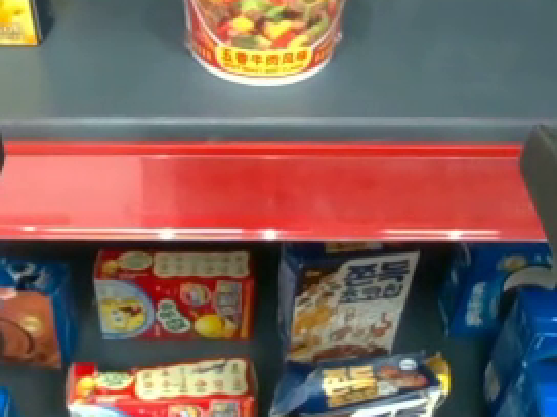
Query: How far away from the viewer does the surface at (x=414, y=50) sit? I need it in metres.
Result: The depth is 0.319 metres.
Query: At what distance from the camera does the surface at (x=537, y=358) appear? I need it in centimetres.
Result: 55.8 centimetres or so.
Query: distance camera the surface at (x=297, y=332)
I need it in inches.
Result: Estimated at 23.8 inches.
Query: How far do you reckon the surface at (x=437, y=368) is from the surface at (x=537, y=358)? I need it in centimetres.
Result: 11.4 centimetres or so.
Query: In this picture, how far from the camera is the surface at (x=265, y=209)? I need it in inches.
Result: Estimated at 10.7 inches.
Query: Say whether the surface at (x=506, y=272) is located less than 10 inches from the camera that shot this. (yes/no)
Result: No.
